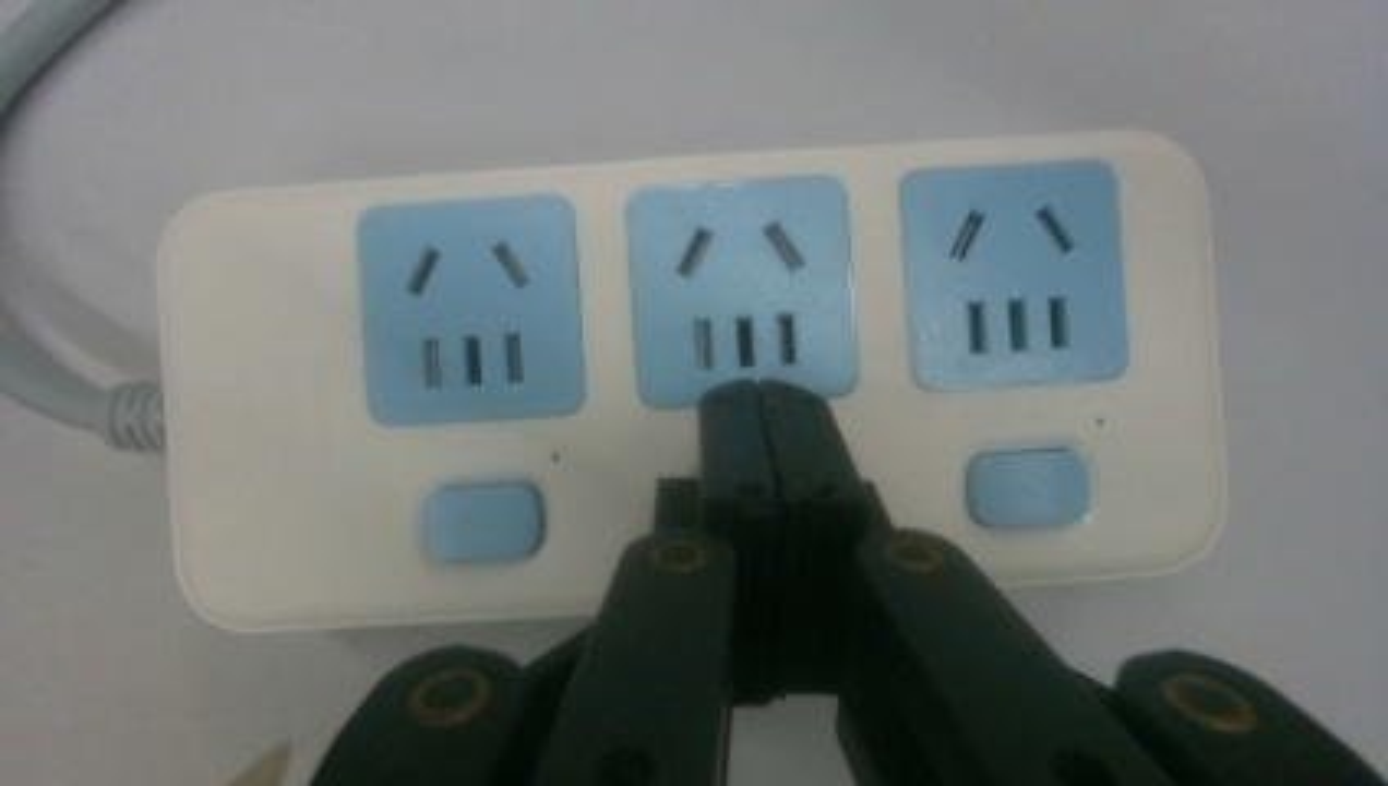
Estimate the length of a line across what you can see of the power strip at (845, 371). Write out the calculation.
True size ≈ 16.2 cm
Endpoints: (169, 418), (1211, 346)
Apparent size = √((1211 - 169)² + (418 - 346)²) = 1044 px
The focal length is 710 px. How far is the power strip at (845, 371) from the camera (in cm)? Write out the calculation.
Distance = focal length · true size / apparent size = 710 · 16.2 / 1044 = 11.0 cm
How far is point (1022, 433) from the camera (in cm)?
10.9
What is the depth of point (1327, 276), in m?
0.140
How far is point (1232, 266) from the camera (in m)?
0.140
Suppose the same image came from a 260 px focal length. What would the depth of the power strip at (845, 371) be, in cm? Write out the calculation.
Distance = focal length · true size / apparent size = 260 · 16.2 / 1044 = 4.0 cm
